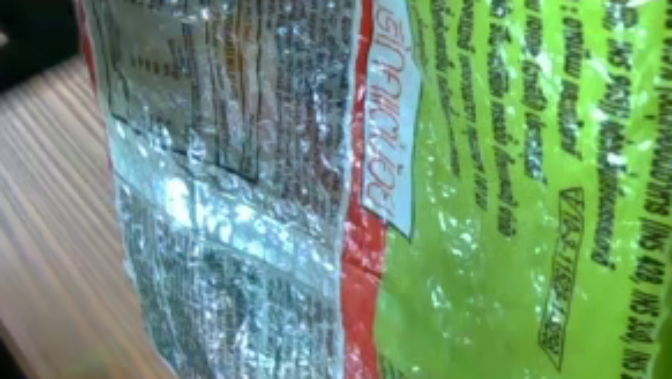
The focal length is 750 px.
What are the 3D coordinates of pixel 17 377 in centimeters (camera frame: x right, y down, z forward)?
(-16.2, 9.7, 42.8)

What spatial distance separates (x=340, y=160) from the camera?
3.98 inches

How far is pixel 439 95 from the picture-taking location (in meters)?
0.080

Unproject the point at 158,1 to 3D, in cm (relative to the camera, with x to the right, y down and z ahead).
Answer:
(-2.9, -3.2, 13.2)

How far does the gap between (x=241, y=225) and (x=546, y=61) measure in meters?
0.074

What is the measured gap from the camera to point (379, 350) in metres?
0.105

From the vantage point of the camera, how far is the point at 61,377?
1.199ft

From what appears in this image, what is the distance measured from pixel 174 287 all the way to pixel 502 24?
0.342 feet

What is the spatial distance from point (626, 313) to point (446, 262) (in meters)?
0.026

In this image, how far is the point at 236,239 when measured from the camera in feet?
0.425

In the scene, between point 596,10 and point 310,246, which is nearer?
point 596,10

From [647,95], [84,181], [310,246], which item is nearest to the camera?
[647,95]

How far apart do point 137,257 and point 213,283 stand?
3.6 cm

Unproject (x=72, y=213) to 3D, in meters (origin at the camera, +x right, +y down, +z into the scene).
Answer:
(-0.089, 0.008, 0.280)

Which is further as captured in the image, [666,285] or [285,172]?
[285,172]

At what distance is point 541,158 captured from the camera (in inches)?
2.68

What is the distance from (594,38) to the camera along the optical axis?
0.194 ft

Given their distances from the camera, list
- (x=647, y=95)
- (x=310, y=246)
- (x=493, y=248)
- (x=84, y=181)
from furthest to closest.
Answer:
1. (x=84, y=181)
2. (x=310, y=246)
3. (x=493, y=248)
4. (x=647, y=95)

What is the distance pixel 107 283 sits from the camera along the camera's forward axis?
0.890 feet

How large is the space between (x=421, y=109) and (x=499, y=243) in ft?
0.058

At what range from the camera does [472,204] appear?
0.261 ft
